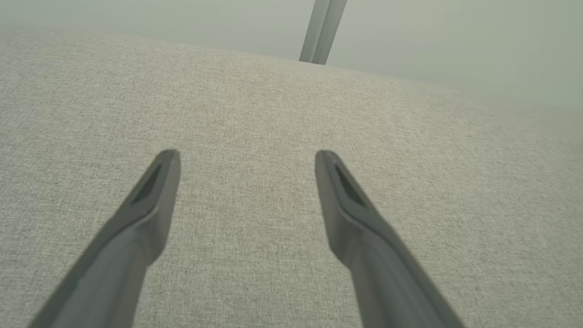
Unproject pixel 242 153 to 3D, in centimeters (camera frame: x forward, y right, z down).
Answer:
(25.7, -3.7, -0.8)

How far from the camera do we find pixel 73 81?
0.274 m

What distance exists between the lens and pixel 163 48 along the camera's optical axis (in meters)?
0.378

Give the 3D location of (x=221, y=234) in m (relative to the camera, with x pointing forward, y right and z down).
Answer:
(0.201, -0.041, 0.042)

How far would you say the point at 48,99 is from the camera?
0.247 meters

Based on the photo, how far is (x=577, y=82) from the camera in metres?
0.928

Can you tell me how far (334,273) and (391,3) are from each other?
65.4 centimetres

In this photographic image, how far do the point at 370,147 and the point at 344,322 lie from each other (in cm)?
16.0

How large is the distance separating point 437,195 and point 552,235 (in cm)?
8.9

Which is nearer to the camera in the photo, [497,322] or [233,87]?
[497,322]

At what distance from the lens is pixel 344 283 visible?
0.202 meters

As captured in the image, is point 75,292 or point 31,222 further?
point 31,222

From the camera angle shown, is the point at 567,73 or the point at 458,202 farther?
the point at 567,73

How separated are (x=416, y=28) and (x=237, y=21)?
378mm

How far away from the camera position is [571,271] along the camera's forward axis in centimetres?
26.1

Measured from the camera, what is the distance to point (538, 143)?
41.0 centimetres

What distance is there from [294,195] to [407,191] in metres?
0.092

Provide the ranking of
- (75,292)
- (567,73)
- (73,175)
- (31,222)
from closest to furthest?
(75,292)
(31,222)
(73,175)
(567,73)

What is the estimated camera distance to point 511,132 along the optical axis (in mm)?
415

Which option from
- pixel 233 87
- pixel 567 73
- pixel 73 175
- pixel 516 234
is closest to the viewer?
pixel 73 175

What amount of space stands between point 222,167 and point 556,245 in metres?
0.250

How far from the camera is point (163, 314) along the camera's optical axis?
0.526 ft

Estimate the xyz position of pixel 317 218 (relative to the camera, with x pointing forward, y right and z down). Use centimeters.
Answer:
(23.0, 1.6, 3.5)
